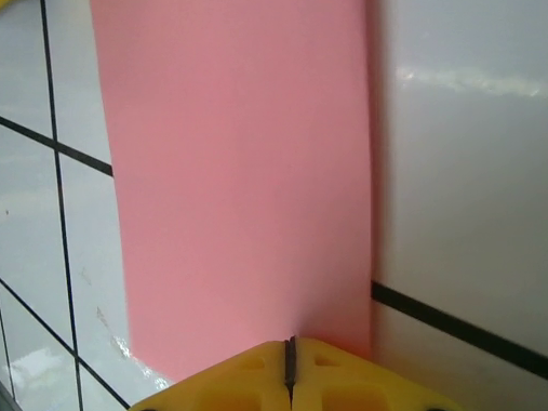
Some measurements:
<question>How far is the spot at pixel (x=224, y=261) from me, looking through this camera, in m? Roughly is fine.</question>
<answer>From where the picture was taken, the spot at pixel (x=224, y=261) is about 0.11 m away.</answer>
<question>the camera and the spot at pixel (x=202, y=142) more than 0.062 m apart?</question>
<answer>yes</answer>
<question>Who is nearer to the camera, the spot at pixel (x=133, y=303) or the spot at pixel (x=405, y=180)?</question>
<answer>Of the spot at pixel (x=133, y=303) and the spot at pixel (x=405, y=180), the one in front from the camera's view is the spot at pixel (x=405, y=180).</answer>
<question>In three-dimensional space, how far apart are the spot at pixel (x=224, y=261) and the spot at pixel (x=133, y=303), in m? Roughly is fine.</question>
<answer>The 3D distance between the spot at pixel (x=224, y=261) and the spot at pixel (x=133, y=303) comes to 0.06 m.</answer>
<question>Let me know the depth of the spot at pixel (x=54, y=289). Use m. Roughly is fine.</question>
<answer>The spot at pixel (x=54, y=289) appears at a camera distance of 0.20 m.</answer>
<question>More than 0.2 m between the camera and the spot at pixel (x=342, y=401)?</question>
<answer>no</answer>
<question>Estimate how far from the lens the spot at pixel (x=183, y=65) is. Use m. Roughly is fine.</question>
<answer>Looking through the camera, the spot at pixel (x=183, y=65) is about 0.11 m away.</answer>
